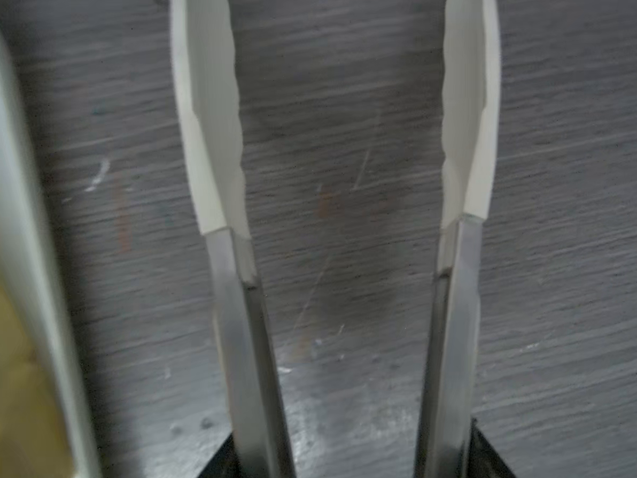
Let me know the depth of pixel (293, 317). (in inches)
Approximately 5.4 inches.
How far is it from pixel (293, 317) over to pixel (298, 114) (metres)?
0.069 metres
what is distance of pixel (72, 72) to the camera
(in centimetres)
Looks like 12.7 centimetres.
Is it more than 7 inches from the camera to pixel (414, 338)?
No
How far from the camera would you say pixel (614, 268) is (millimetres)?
Estimated at 135 millimetres.
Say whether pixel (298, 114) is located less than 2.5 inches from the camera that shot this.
No
